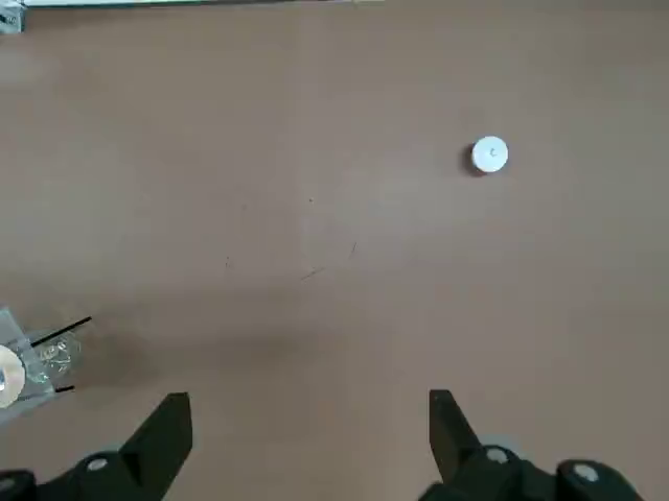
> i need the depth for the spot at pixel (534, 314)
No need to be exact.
That's 63 centimeters.
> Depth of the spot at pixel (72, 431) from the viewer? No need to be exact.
It's about 64 centimeters away.
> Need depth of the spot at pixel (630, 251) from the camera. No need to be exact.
The depth is 62 centimeters.
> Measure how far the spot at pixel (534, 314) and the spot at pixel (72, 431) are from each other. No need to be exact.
Around 75 centimeters, point to point.
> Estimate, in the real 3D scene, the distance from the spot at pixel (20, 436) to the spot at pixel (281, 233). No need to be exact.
Just about 53 centimeters.
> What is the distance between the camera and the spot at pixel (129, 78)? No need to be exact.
Around 62 centimeters.
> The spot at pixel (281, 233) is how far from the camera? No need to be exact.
Around 63 centimeters.
